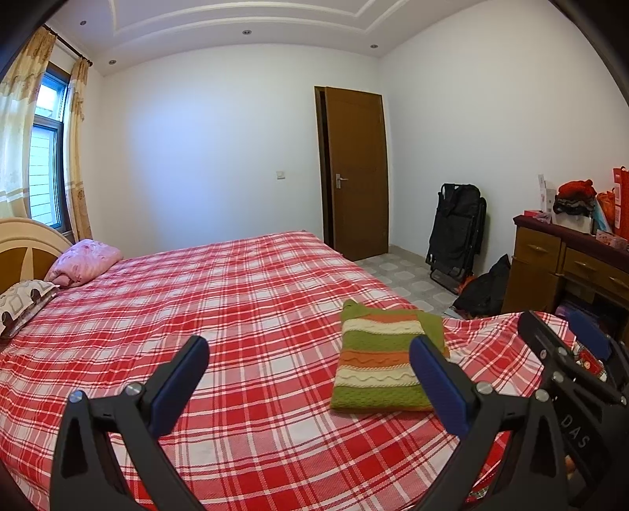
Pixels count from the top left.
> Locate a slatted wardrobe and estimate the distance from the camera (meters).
not in frame
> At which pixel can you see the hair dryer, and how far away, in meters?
not in view
